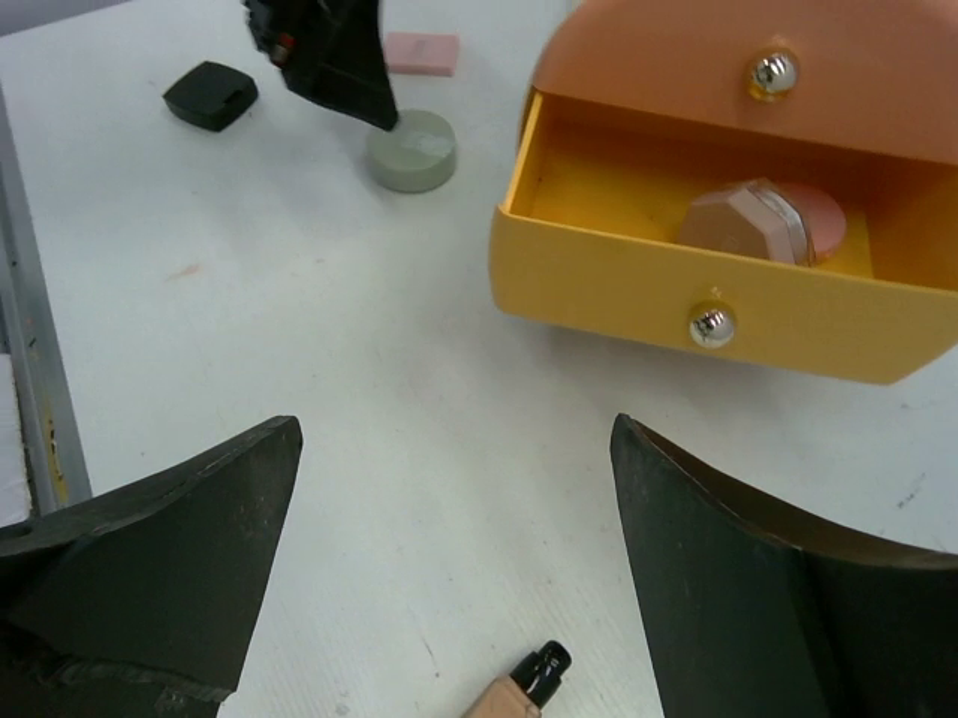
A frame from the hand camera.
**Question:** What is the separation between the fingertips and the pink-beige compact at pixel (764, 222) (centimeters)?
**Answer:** roughly 21.2 centimeters

